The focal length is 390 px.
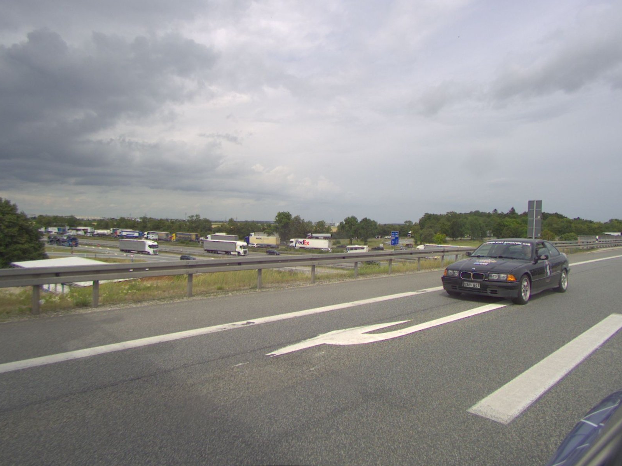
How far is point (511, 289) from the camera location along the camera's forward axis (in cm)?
823

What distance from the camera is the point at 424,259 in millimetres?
17552

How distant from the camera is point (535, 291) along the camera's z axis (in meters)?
8.80

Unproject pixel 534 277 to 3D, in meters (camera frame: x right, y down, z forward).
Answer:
(4.77, 0.91, 8.68)

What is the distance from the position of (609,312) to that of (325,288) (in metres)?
5.57

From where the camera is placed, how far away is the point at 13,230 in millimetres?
70872

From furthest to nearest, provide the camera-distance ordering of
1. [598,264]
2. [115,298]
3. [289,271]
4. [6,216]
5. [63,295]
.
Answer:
1. [6,216]
2. [598,264]
3. [289,271]
4. [63,295]
5. [115,298]

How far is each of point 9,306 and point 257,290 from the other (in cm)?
528

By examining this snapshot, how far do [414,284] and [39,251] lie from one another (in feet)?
287

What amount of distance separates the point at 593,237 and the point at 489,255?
39.5 m

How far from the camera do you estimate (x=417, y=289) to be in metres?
9.90

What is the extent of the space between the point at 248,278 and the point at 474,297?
22.4 ft

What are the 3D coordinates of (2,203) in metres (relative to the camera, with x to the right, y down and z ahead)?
(-62.26, -5.76, 73.33)

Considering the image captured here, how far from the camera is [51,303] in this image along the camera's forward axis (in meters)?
7.66

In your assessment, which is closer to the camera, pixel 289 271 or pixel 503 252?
pixel 503 252

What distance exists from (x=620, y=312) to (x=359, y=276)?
667cm

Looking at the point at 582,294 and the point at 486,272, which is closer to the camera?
the point at 486,272

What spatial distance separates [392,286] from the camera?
404 inches

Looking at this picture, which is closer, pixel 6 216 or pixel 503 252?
pixel 503 252

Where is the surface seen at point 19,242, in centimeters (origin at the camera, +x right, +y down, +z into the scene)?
(-5883, 186, 7384)

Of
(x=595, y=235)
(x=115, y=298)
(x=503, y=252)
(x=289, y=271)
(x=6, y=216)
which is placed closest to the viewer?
(x=115, y=298)

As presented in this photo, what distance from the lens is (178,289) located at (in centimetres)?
1028

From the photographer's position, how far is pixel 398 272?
1406cm
